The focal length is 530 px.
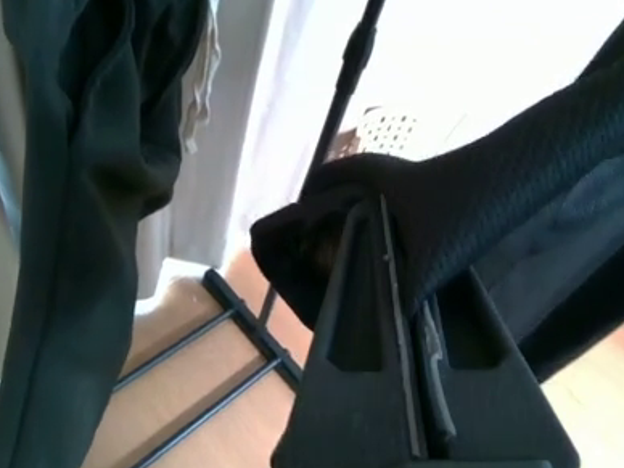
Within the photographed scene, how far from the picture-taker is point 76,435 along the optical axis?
1.196 feet

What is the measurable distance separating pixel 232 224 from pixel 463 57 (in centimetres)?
76.6

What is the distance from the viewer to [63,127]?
0.207 meters

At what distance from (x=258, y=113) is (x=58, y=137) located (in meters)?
0.791

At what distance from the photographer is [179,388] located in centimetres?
115.6

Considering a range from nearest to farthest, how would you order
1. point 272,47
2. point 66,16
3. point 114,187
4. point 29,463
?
1. point 66,16
2. point 114,187
3. point 29,463
4. point 272,47

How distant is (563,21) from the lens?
146.8 cm

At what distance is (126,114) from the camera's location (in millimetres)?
259

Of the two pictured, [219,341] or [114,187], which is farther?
[219,341]

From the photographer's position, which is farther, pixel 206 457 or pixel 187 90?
pixel 206 457

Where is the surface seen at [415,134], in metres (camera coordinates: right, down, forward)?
(0.303, -0.290, 1.505)

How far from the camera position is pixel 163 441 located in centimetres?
108.0

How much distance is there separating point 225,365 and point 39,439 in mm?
893

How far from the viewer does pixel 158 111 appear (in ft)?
1.420

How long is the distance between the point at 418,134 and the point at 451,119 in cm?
10.1

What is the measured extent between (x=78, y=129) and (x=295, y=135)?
38.18 inches

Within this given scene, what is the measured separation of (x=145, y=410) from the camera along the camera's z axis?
1.113 m

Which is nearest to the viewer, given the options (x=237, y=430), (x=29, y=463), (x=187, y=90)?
(x=29, y=463)

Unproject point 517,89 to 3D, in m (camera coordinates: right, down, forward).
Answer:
(0.679, -0.481, 1.682)

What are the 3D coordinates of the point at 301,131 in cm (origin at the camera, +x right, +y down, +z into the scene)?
(-2.1, -22.9, 116.9)

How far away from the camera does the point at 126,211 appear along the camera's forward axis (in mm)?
292

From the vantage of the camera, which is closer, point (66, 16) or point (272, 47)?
point (66, 16)

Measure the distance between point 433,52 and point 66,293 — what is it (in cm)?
119.1
